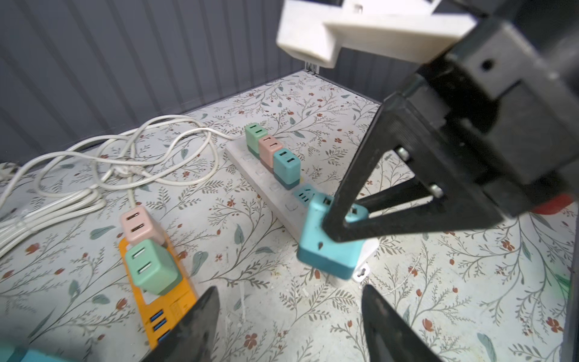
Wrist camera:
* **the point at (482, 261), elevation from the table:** 0.0in.
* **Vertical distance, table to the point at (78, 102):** 2.7in.
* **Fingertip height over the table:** 6.6in.
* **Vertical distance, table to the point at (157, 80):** 2.8in.
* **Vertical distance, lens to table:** 10.7in.
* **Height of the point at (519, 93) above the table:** 9.6in.
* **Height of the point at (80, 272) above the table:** 0.0in.
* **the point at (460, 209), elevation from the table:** 7.9in.
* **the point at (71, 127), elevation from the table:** 1.2in.
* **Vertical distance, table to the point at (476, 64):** 9.8in.
